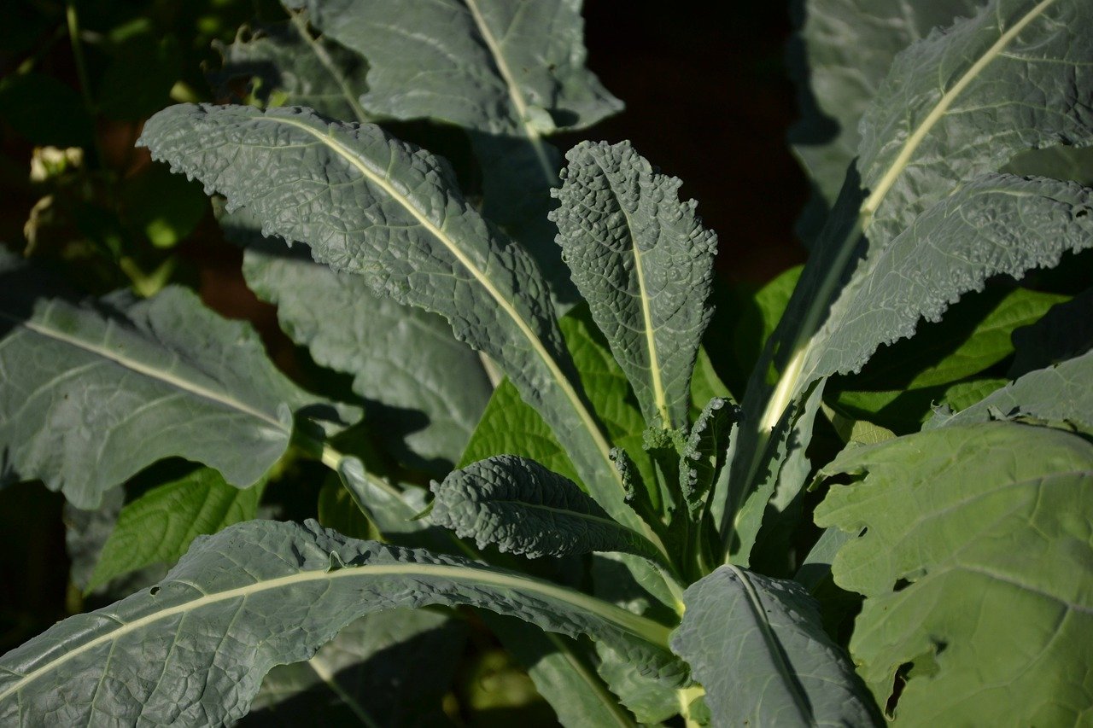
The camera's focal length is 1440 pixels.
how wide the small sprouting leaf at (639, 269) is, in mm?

Looks like 54 mm.

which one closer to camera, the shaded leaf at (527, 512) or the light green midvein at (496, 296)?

Pretty sure it's the shaded leaf.

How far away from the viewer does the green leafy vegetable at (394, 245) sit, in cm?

The camera is 55.7 cm from the green leafy vegetable at (394, 245).

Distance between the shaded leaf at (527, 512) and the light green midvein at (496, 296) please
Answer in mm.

Best guess: 111 mm.

